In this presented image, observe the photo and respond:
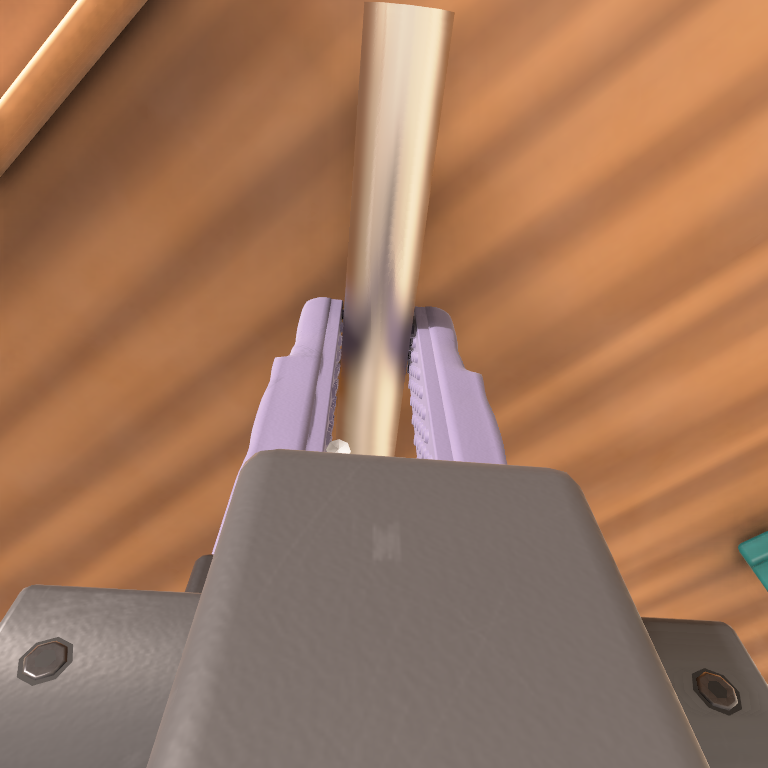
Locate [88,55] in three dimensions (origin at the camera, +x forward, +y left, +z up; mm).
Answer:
(156, 82, 91)

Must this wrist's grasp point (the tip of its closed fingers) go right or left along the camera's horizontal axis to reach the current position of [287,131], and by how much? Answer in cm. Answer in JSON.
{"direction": "left", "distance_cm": 2.8}

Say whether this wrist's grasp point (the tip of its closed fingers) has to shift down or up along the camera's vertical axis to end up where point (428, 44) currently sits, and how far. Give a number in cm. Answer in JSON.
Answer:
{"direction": "up", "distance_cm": 5.4}

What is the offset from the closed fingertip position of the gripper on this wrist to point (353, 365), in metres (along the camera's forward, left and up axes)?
(-0.012, 0.006, -0.012)

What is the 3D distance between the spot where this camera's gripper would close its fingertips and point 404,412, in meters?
0.07

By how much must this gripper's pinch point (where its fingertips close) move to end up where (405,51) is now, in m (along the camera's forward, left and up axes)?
(-0.052, -0.007, 0.052)

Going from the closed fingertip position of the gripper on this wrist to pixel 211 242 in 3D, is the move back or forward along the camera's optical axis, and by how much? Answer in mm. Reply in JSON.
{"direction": "forward", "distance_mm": 30}

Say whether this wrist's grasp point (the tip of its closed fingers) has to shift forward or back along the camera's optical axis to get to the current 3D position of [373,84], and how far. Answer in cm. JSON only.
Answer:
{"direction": "back", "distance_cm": 4.7}

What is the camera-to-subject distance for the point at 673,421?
24.0 cm

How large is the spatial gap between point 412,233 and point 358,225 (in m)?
0.01

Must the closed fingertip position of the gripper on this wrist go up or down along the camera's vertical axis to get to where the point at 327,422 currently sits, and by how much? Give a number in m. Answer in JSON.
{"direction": "down", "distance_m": 0.024}

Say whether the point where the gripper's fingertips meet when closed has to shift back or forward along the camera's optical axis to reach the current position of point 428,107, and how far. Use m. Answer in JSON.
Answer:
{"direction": "back", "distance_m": 0.045}

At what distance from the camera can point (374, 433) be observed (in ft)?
0.55

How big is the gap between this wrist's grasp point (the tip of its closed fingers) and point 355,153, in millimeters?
52

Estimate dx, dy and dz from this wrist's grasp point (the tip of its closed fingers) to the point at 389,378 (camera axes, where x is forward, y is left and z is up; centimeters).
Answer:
(-1.0, -0.4, -1.5)

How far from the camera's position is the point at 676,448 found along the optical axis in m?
0.25

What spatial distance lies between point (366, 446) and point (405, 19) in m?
0.11

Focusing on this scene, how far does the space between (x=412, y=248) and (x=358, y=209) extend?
0.02 metres

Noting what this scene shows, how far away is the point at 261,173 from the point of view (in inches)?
7.31

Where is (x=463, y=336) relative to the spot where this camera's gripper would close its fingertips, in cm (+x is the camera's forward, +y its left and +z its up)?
(5.0, -3.3, 0.2)
